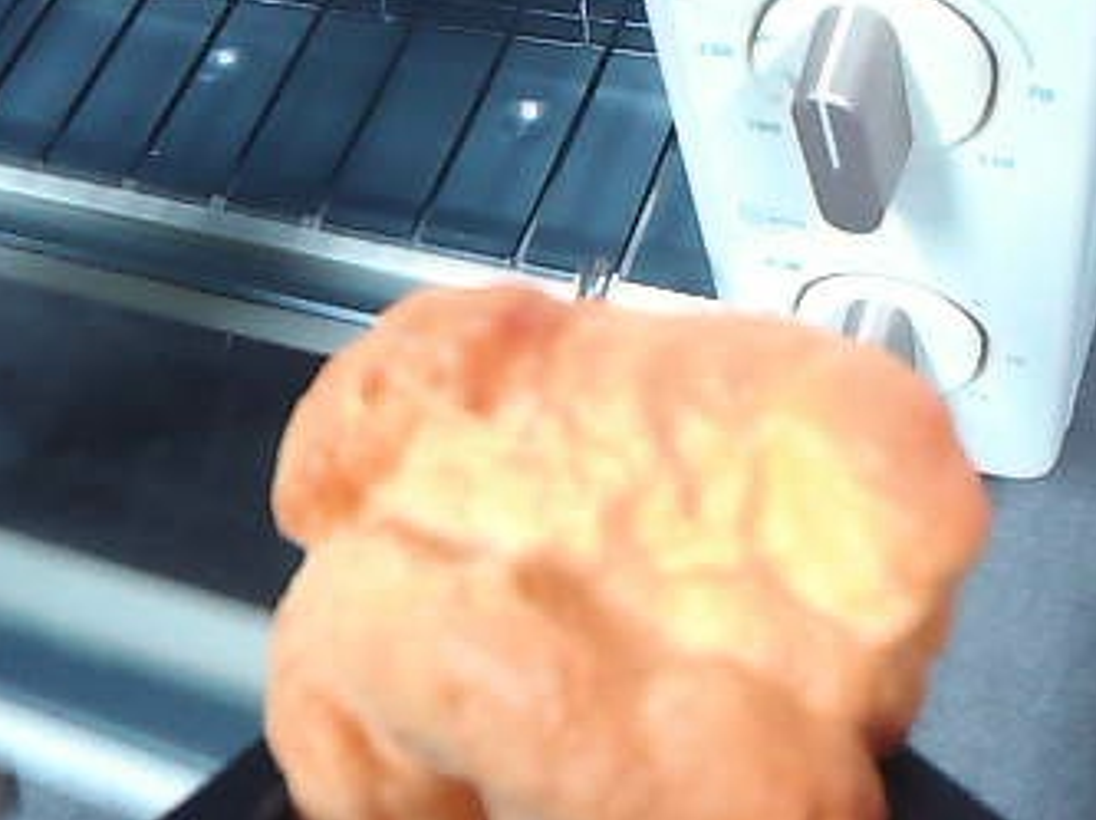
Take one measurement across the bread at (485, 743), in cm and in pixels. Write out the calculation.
Actual size ≈ 4.1 cm
Edge pixels: (267, 734), (879, 760)
Size in pixels = √((879 − 267)² + (760 − 734)²) = 613 px
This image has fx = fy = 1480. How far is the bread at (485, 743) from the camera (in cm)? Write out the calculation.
Depth = focal length × actual size ÷ size in pixels = 1480 × 4.1 ÷ 613 = 9.9 cm
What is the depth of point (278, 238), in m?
0.421
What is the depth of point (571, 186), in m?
0.408
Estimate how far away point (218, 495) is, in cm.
39.0
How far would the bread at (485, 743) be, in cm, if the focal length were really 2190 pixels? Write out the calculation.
Depth = focal length × actual size ÷ size in pixels = 2190 × 4.1 ÷ 613 = 14.6 cm
